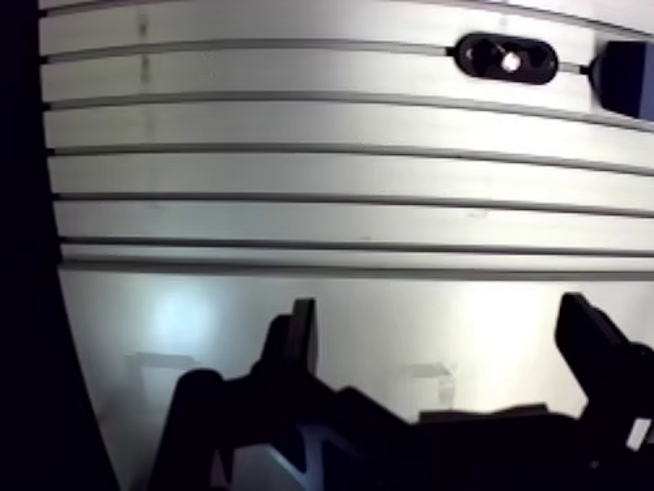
**Question:** At what distance from the camera does the black oblong holder seen at column 507, row 58 appear? Use a full sentence.
**Answer:** The black oblong holder seen at column 507, row 58 has a depth from the camera of 15.4 inches.

**Question:** Determine the distance from the spot at pixel column 477, row 206 to the black oblong holder seen at column 507, row 58. Use a full sentence.
**Answer:** The estimated distance from the black oblong holder seen at column 507, row 58 to the spot at pixel column 477, row 206 is 6.4 inches.

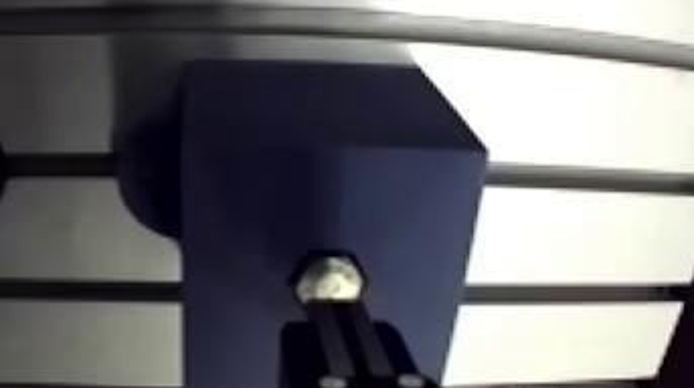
**Question:** At what distance from the camera does the blue block seen at column 326, row 170 appear? Use a full sentence.
**Answer:** The blue block seen at column 326, row 170 has a depth from the camera of 7.2 inches.

**Question:** Determine the distance from the spot at pixel column 102, row 164 to the blue block seen at column 326, row 170. Use a full sentence.
**Answer:** The estimated distance from the blue block seen at column 326, row 170 to the spot at pixel column 102, row 164 is 4.1 inches.

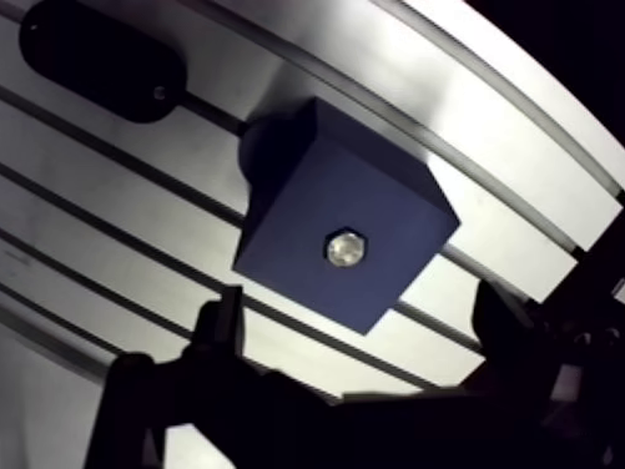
**Question:** At what distance from the camera does the blue block seen at column 292, row 212 appear? Use a full sentence.
**Answer:** The blue block seen at column 292, row 212 has a depth from the camera of 7.9 inches.

**Question:** Determine the distance from the spot at pixel column 477, row 50 to the blue block seen at column 292, row 212. Use a full sentence.
**Answer:** The estimated distance from the blue block seen at column 292, row 212 to the spot at pixel column 477, row 50 is 5.3 inches.

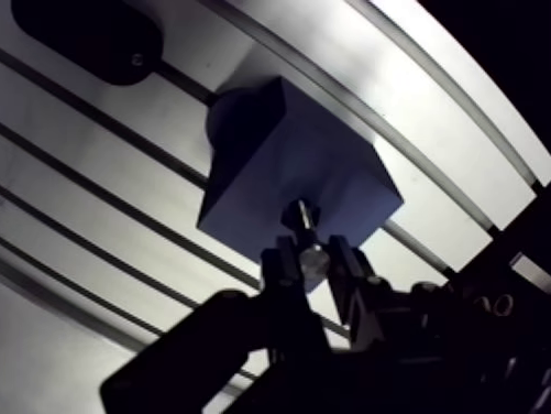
**Question:** At what distance from the camera does the blue block seen at column 286, row 165 appear? Use a full sentence.
**Answer:** The blue block seen at column 286, row 165 has a depth from the camera of 7.5 inches.

**Question:** Determine the distance from the blue block seen at column 286, row 165 to the spot at pixel column 411, row 68. Use a full sentence.
**Answer:** The estimated distance from the spot at pixel column 411, row 68 to the blue block seen at column 286, row 165 is 4.3 inches.

